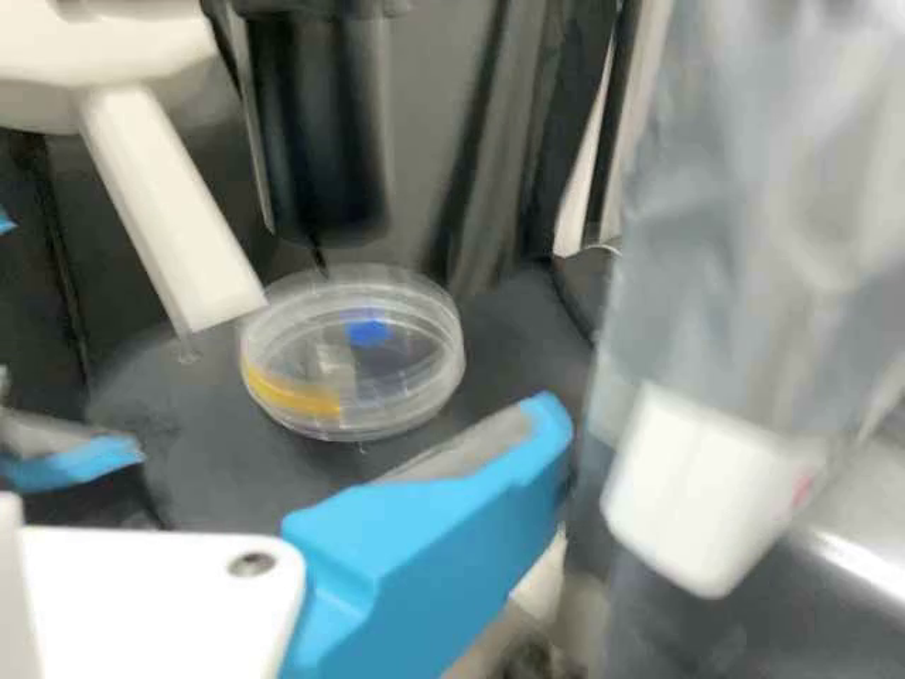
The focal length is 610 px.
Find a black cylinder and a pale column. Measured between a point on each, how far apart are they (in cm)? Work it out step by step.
Black cylinder: pixel (314, 135), depth: about 19.3 cm
Pale column: pixel (171, 212), depth: about 33.0 cm
Offset across the image: about 10.7 cm
Depth offset = 33.0 - 19.3 = 13.7 cm
Distance = sqrt(offset across the image^2 + depth offset^2) = sqrt(10.7^2 + 13.7^2) = 17.4 cm
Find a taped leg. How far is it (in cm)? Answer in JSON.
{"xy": [757, 241], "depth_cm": 7.9}
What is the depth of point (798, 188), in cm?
7.5
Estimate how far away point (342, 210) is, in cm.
20.6
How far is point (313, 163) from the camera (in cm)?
19.8
